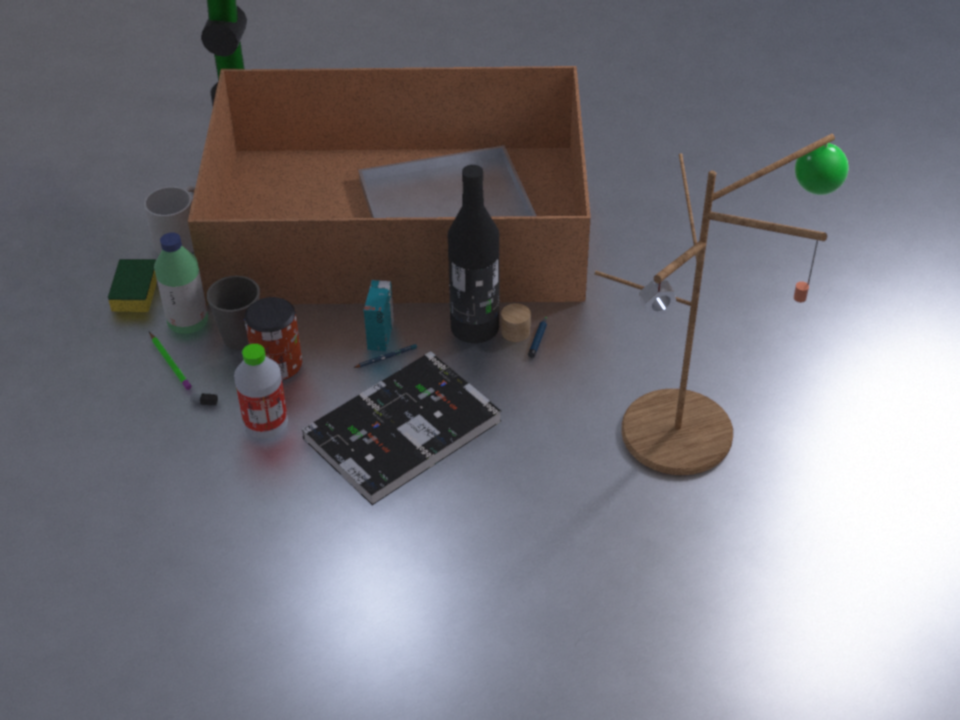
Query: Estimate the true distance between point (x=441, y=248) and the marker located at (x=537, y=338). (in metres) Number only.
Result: 0.20
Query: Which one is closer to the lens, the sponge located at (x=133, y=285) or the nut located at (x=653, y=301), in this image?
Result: nut
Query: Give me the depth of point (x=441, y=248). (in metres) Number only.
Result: 2.14
